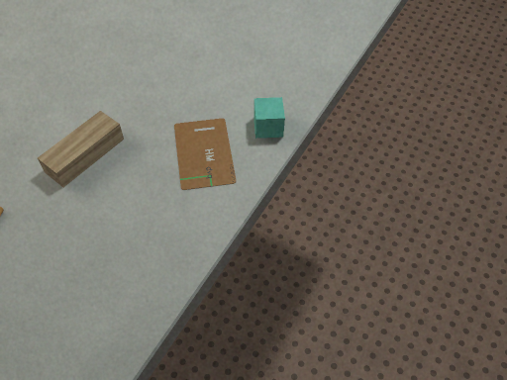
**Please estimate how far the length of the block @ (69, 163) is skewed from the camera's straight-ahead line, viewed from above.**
38°

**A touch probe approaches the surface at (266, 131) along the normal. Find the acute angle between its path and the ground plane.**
0°

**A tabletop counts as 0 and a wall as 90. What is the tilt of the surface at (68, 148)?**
0°

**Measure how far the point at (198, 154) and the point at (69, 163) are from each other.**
12.3 cm

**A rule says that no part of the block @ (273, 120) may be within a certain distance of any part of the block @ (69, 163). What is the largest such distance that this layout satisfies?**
13.5 cm

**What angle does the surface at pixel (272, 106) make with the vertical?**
90°

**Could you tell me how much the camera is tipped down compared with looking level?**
55°

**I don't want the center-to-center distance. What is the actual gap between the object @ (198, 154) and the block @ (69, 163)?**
5.2 cm

